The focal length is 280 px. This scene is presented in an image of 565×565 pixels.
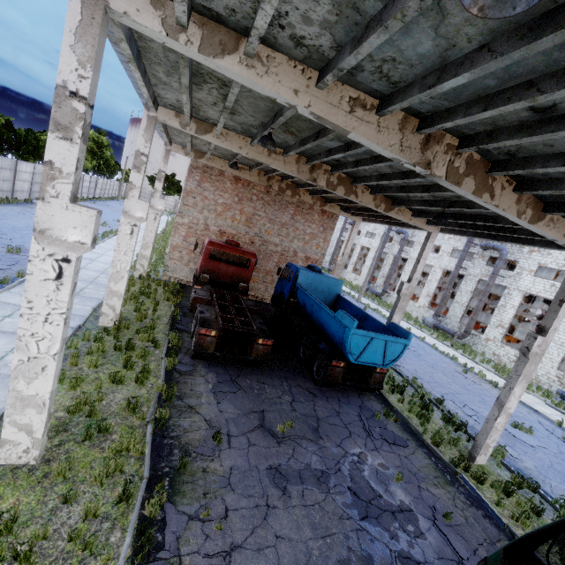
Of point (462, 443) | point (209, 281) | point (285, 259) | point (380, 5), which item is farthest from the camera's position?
point (285, 259)

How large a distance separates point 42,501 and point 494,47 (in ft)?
30.2

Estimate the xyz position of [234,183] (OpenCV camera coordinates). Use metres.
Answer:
(-3.04, -6.28, 17.88)

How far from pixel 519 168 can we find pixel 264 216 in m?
14.7

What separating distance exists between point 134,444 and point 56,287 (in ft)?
12.6

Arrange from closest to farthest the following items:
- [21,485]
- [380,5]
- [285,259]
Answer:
[380,5], [21,485], [285,259]

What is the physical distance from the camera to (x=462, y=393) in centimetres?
1582

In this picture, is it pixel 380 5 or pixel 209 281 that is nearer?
pixel 380 5

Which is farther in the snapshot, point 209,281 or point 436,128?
point 209,281

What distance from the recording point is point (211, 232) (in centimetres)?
1830

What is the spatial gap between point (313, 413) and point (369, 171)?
884cm

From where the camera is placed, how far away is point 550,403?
19234 mm

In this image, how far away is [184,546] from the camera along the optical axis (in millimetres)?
4770

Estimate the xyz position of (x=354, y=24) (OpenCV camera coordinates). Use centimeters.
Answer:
(92, -330, 361)

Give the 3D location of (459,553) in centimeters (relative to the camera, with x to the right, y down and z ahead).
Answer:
(387, 594, 618)

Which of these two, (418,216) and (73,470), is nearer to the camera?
(73,470)

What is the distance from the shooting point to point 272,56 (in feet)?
14.9

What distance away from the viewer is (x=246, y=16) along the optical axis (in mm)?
3969

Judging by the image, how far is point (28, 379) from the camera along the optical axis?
4.82m

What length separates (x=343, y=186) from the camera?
39.0ft

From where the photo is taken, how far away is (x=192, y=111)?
904 centimetres

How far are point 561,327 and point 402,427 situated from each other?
71.6ft

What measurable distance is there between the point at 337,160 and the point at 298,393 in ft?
28.7
